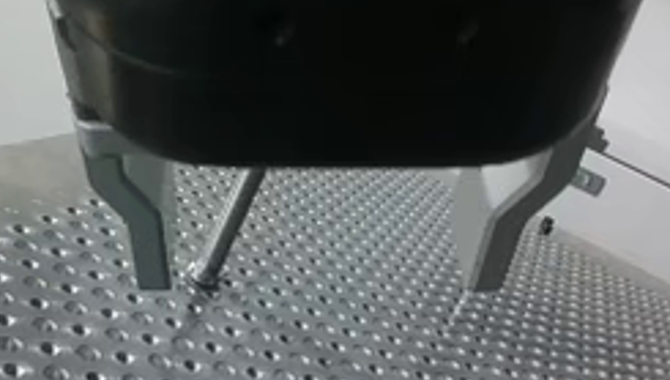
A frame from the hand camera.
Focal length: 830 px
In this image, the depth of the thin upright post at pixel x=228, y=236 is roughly 14.7 inches.
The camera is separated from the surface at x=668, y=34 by 55.1 inches.
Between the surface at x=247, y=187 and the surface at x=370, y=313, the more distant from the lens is the surface at x=370, y=313.
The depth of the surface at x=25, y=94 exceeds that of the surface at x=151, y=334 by 45.8 inches.
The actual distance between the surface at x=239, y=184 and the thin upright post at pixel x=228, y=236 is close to 1.0 inches.
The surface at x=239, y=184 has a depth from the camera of 14.5 inches.
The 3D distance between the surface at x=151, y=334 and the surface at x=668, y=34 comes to 50.0 inches.
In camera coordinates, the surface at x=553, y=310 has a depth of 22.7 inches.
